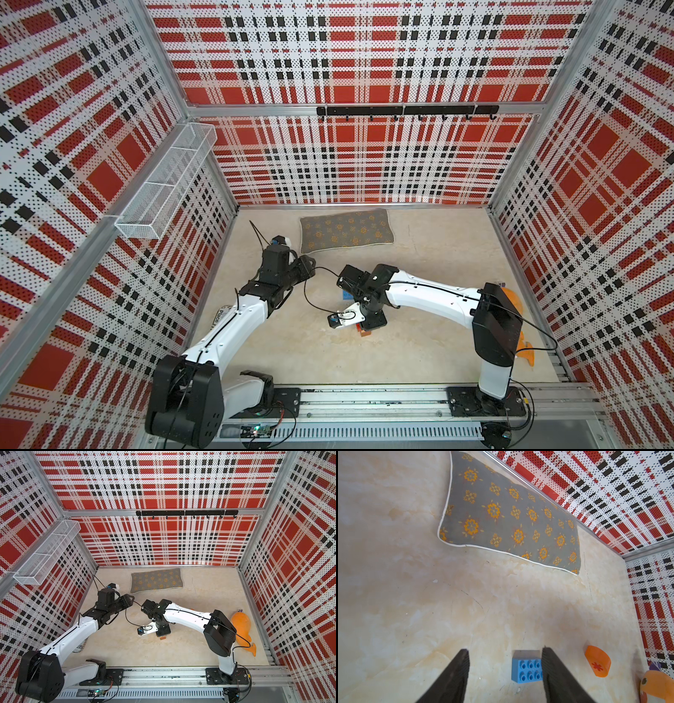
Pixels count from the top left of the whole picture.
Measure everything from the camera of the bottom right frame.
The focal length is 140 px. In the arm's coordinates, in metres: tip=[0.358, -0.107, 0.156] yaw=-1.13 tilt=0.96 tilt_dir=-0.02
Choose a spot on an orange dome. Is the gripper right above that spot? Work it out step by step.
Orange dome: pixel (597, 661)
Where the gripper would land: (452, 643)
Error right in the picture ≈ 0.342 m
Error up in the picture ≈ -0.050 m
Picture right, in the arm's axes = (cos(yaw), sin(yaw)) = (cos(-1.13), sin(-1.13)) = (0.427, -0.904)
Picture up, in the arm's axes = (-sin(yaw), cos(yaw)) = (0.904, 0.427)
Move = error right × picture right + error up × picture up = 0.342 × (0.427, -0.904) + (-0.050) × (0.904, 0.427) = (0.101, -0.331) m
New position = tip + move = (0.358, -0.107) + (0.101, -0.331) = (0.459, -0.438) m
Length of the move = √(0.101² + (-0.331)²) = 0.346 m
Lined up (within 0.02 m)? 0.346 ≥ 0.02, so no
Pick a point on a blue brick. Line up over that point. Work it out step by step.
Blue brick: pixel (527, 666)
Where the gripper would land: (452, 643)
Error right in the picture ≈ 0.125 m
Error up in the picture ≈ -0.039 m
Picture right, in the arm's axes = (cos(yaw), sin(yaw)) = (cos(-1.13), sin(-1.13)) = (0.427, -0.904)
Picture up, in the arm's axes = (-sin(yaw), cos(yaw)) = (0.904, 0.427)
Move = error right × picture right + error up × picture up = 0.125 × (0.427, -0.904) + (-0.039) × (0.904, 0.427) = (0.018, -0.130) m
New position = tip + move = (0.358, -0.107) + (0.018, -0.130) = (0.376, -0.237) m
Length of the move = √(0.018² + (-0.130)²) = 0.131 m
Lined up before moving (within 0.02 m)? 0.131 ≥ 0.02, so no
